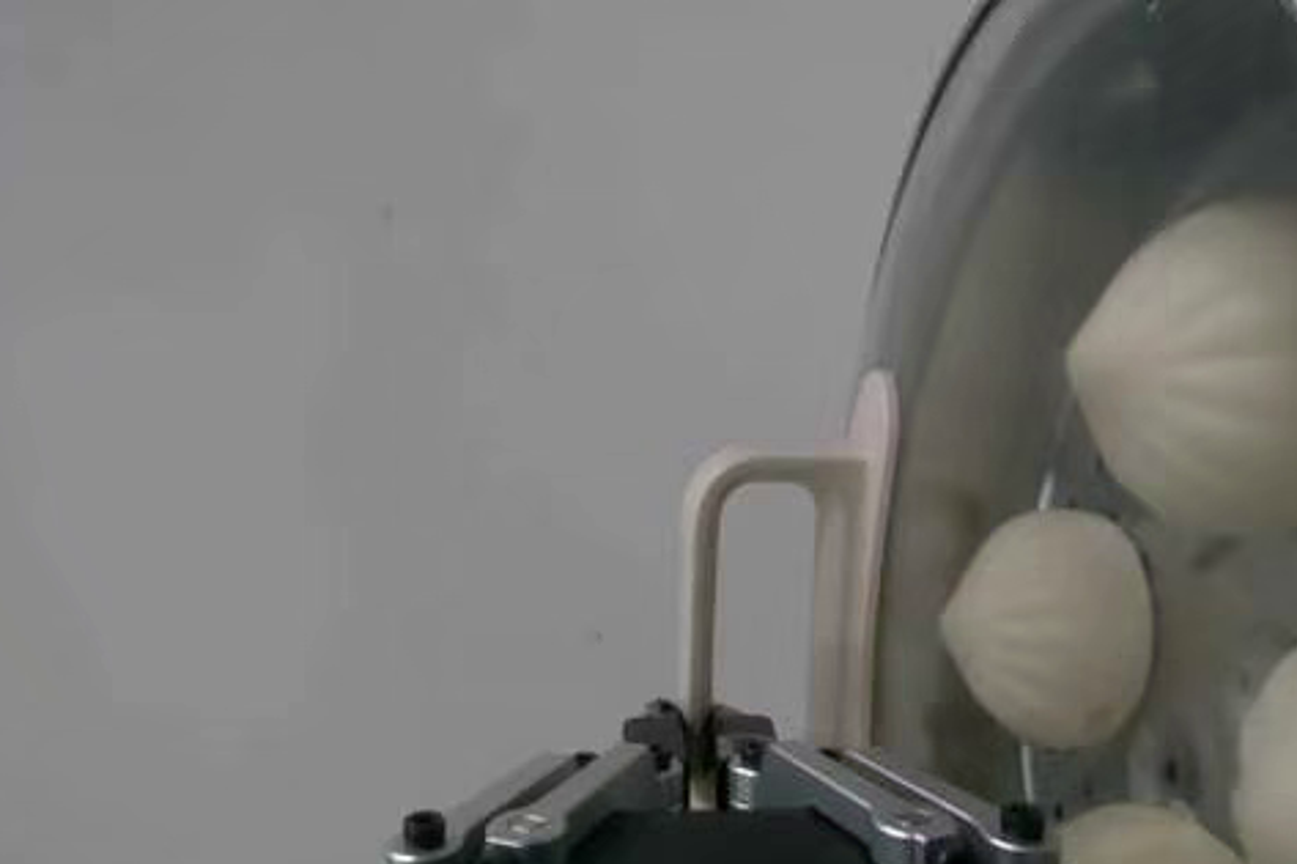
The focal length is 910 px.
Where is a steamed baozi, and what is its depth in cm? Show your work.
Location: (1051, 604)
Opposite edges: (1046, 511), (1046, 744)
Apparent span = 744 - 511 = 233 px
Real span: about 7.5 cm
Distance from the camera = focal length * real span / apparent span = 910 * 7.5 / 233 = 29.3 cm
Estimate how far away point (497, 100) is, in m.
0.50
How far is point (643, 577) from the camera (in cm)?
52.1
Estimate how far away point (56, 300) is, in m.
0.51
